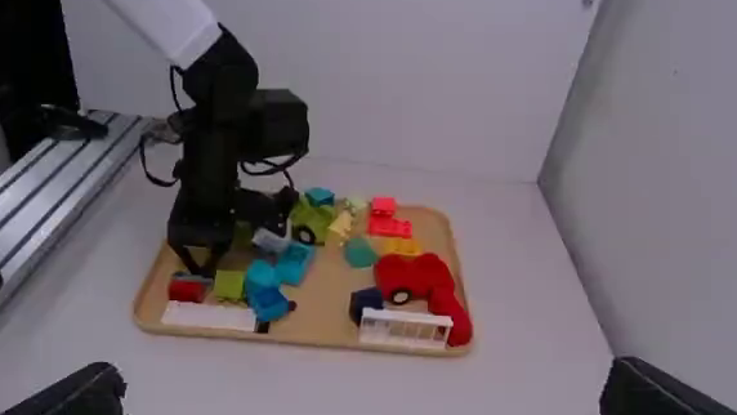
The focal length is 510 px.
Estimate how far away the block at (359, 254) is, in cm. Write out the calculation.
Physical span ≈ 4.5 cm
Edges: (349, 239), (368, 267)
Apparent span = √((368 - 349)² + (267 - 239)²) = 34 px
Distance from the camera = focal length × physical span / apparent span = 510 × 4.5 / 34 = 67.5 cm
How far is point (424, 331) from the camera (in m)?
0.55
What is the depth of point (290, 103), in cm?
52.7
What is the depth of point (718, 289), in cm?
46.7
